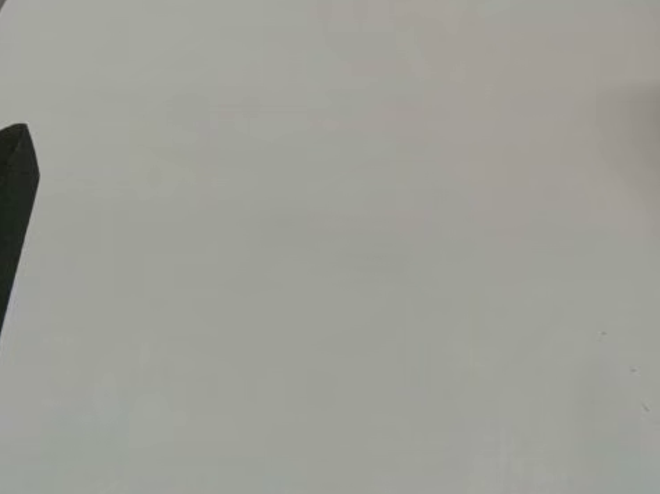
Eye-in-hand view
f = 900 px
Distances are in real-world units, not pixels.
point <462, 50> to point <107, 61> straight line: 203 mm
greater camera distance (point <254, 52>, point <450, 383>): point <254, 52>
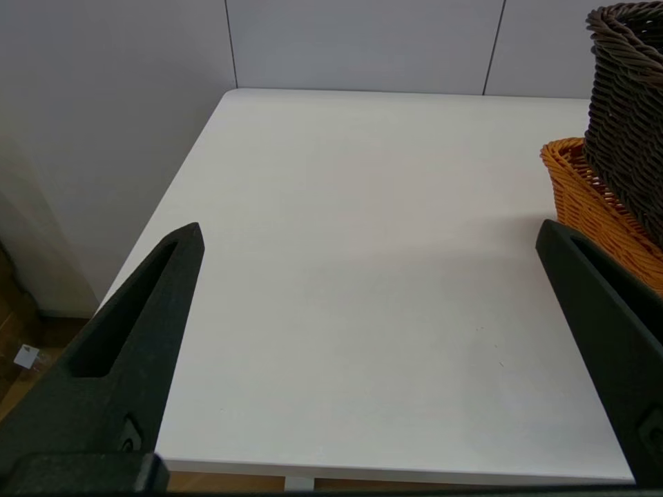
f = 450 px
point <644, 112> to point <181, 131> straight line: 696 mm
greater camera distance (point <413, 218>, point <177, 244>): point <413, 218>
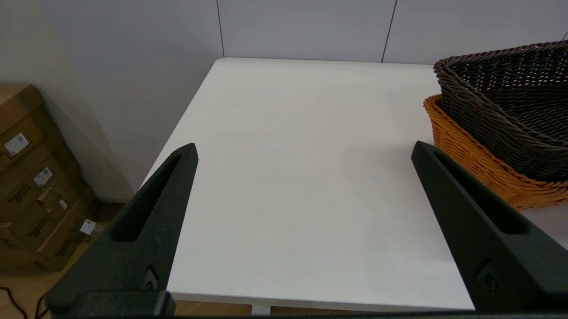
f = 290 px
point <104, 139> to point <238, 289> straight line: 878 mm
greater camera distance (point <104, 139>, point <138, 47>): point <104, 139>
